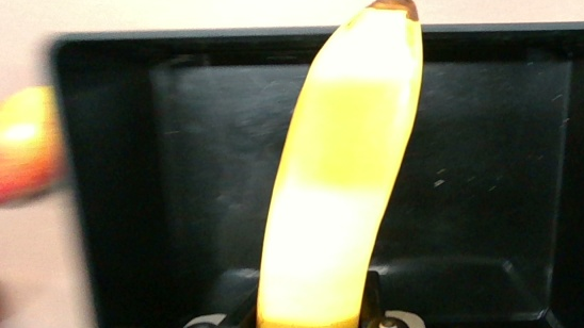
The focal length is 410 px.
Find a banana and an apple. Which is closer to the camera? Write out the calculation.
Banana: at (349, 133), depth ≈ 10.9 cm
Apple: at (32, 147), depth ≈ 26.1 cm
Depths: 10.9 < 26.1
Closer: banana
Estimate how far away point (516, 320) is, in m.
0.33
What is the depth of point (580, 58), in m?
0.28
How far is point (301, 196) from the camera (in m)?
0.11
